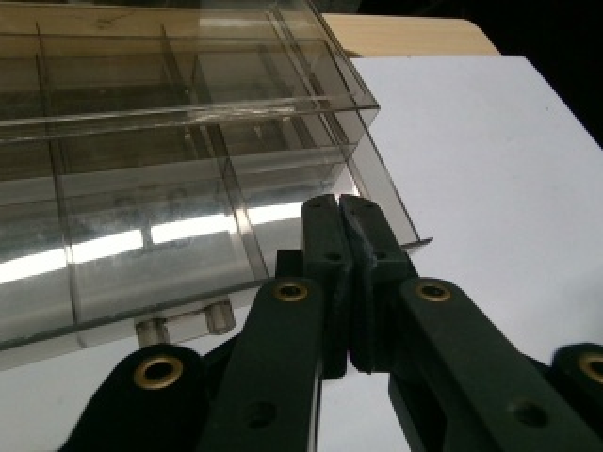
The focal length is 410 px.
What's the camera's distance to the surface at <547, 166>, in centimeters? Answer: approximately 41.4 centimeters
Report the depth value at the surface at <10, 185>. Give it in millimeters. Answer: approximately 167 millimeters
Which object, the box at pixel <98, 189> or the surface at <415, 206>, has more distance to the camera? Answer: the surface at <415, 206>
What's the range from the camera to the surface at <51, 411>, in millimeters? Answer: approximately 196 millimeters
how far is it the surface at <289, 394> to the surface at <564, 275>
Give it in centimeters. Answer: approximately 37.0 centimeters
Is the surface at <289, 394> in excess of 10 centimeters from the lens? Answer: no
